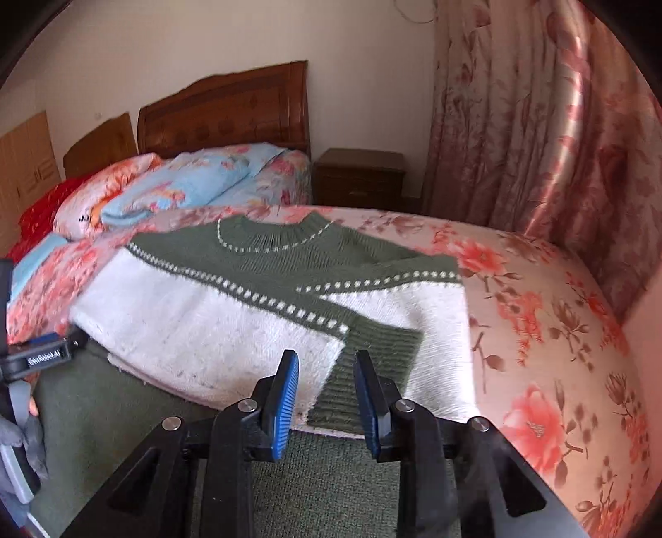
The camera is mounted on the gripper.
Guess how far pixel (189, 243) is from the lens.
29.1 centimeters

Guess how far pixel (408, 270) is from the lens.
21.1 centimeters

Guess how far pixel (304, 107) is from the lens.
124.1 centimeters

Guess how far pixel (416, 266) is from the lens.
21.3 centimeters

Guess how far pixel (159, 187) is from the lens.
75.2 centimeters

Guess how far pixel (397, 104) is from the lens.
116.5 centimeters

